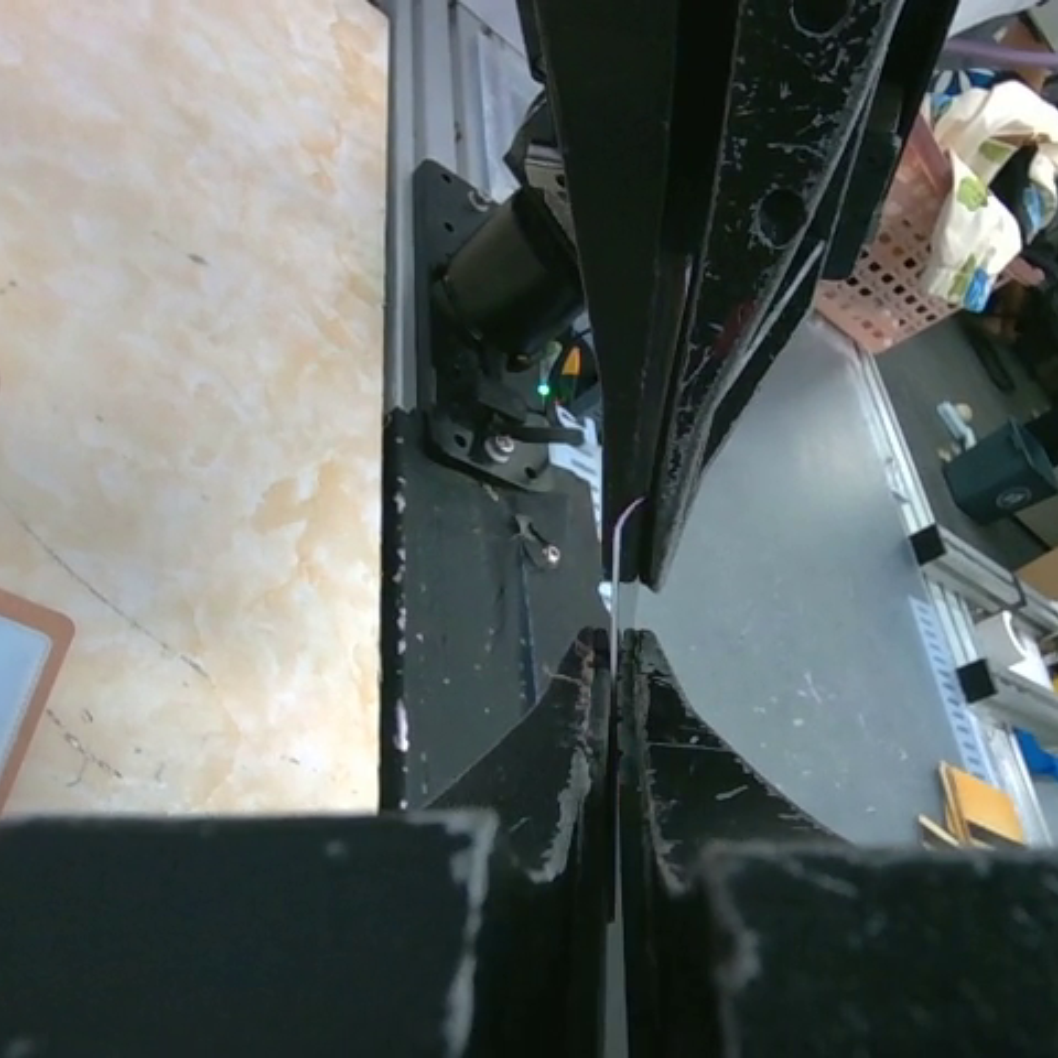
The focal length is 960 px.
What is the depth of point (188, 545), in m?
0.303
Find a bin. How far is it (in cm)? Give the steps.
Pixel: (999, 474)
Edge pixels: (984, 440), (1015, 511)
Span in the image = √((1015 − 984)² + (511 − 440)²) = 77 px
Actual span ≈ 34.5 cm
Distance from the camera = focal length × actual span / span in the image = 960 × 34.5 / 77 = 430.1 cm
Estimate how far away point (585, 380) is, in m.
0.512
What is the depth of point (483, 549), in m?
0.402
